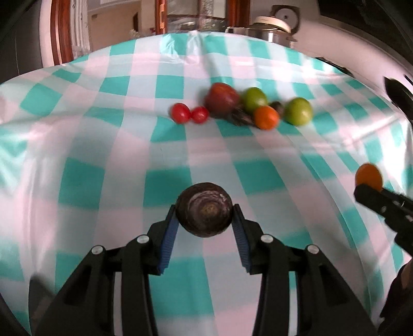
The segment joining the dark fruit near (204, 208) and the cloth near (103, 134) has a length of 16.4 centimeters.
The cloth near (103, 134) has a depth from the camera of 17.2 centimeters.
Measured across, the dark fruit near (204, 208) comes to 4.1 centimeters.
